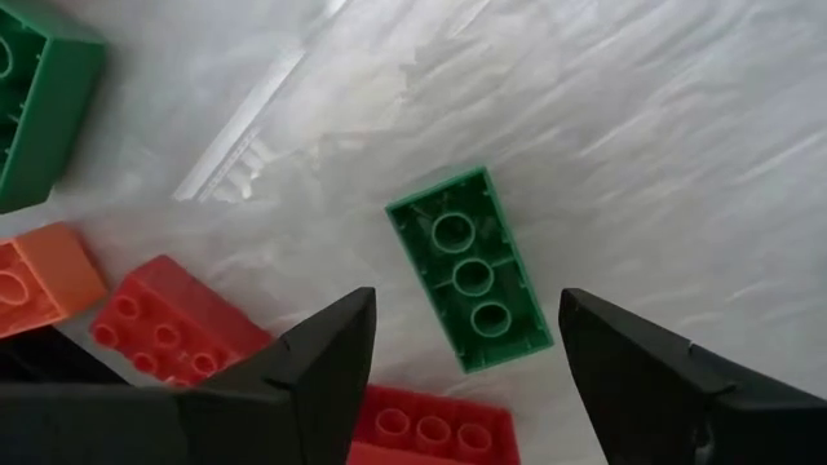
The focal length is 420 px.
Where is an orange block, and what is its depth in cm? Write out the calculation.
Position in the image: (53, 286)
Opposite edges: (27, 234), (56, 322)
Size in the image = sqrt((56 - 27)^2 + (322 - 234)^2) = 93 px
Real size ≈ 3.2 cm
Distance from the camera = focal length * real size / size in the image = 420 * 3.2 / 93 = 14.5 cm
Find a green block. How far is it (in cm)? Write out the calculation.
Position in the image: (449, 218)
Opposite edges: (435, 186), (507, 360)
Size in the image = sqrt((507 - 435)^2 + (360 - 186)^2) = 188 px
Real size ≈ 6.5 cm
Distance from the camera = focal length * real size / size in the image = 420 * 6.5 / 188 = 14.5 cm
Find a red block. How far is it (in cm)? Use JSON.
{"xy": [168, 322], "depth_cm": 14.8}
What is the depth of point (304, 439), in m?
0.064
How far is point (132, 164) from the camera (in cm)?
15.2
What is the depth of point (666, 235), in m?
0.148
